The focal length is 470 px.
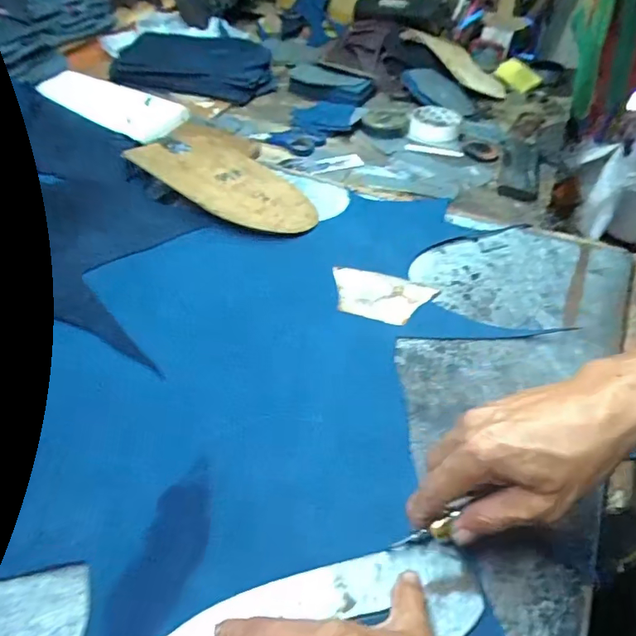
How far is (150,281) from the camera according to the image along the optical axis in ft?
1.695

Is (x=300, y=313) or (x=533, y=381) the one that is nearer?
(x=533, y=381)

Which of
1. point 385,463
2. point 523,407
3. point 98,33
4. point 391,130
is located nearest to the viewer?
point 523,407

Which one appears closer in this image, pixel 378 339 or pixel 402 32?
pixel 378 339

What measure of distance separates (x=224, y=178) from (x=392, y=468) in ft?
1.407

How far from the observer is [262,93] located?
883mm

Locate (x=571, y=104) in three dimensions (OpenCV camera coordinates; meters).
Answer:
(0.495, -0.416, 0.921)

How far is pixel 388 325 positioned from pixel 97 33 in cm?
87.7

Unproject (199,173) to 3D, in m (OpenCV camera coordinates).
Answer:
(-0.154, -0.187, 0.611)

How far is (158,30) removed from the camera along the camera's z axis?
99.7cm

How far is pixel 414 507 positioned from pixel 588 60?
0.998 meters

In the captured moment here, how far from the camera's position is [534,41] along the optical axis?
1091 mm

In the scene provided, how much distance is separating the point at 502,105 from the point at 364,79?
0.274 m

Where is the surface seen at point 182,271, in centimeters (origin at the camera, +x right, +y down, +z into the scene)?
(-15.1, -5.2, 52.5)

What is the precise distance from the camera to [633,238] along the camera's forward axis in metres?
1.965

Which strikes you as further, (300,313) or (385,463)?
(300,313)

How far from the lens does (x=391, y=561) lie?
0.324m

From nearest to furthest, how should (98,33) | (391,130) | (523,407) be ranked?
1. (523,407)
2. (391,130)
3. (98,33)

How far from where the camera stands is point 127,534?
331mm

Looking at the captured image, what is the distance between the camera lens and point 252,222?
0.561m

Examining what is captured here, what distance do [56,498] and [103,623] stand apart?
0.093 meters

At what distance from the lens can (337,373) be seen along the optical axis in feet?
1.424

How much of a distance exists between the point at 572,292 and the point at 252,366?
33.7 centimetres
